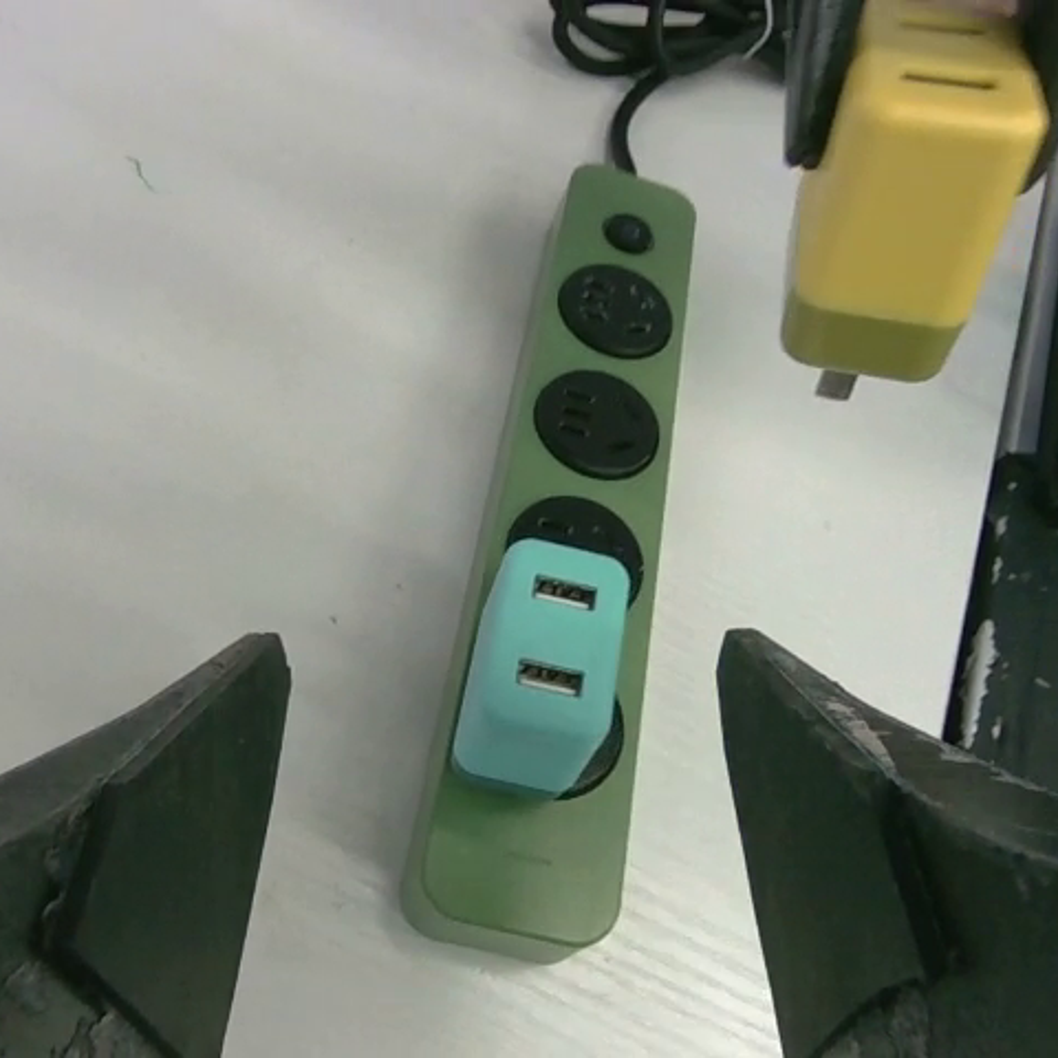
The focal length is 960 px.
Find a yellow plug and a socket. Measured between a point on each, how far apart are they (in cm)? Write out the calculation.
Yellow plug: pixel (911, 186), depth ≈ 13.0 cm
Socket: pixel (516, 860), depth ≈ 20.6 cm
Difference in the image plane ≈ 13.0 cm
Depth difference = 20.6 - 13.0 = 7.6 cm
Straight-line distance = √(difference in the image plane² + depth difference²) = √(13.0² + 7.6²) = 15.1 cm
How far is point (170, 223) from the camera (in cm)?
30.7
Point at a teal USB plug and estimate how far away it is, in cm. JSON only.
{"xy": [549, 638], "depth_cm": 18.1}
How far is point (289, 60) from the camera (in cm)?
35.8
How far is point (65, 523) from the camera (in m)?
0.250
